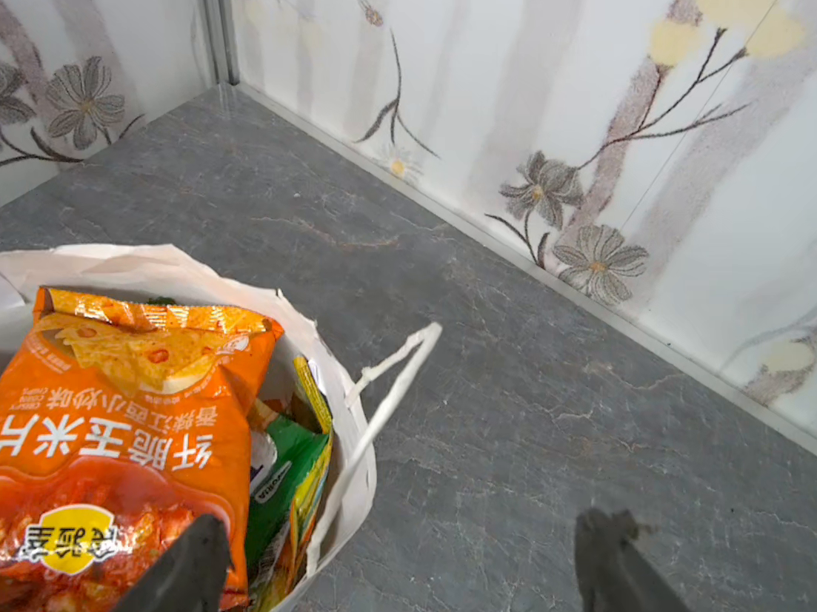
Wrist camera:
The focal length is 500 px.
how far ahead of the gripper tips is the green-yellow packet seen at x=289, y=484 along its axis
(Unit: centimeters) Use a full sentence.
Along where the gripper points, the separation between its tips and the green-yellow packet seen at x=289, y=484 is 11.0 cm.
how far ahead of the gripper tips is the orange snack packet seen at x=96, y=445 along its axis
(Unit: centimeters) Use a full sentence.
Along where the gripper points, the separation between its tips and the orange snack packet seen at x=96, y=445 is 9.1 cm.
L/R offset to the orange snack packet seen at x=96, y=445 from the tips? (Unit: centimeters) Use a full sentence.
I need to move sideways to line up with the orange snack packet seen at x=96, y=445, and the move is 12.1 cm to the left.
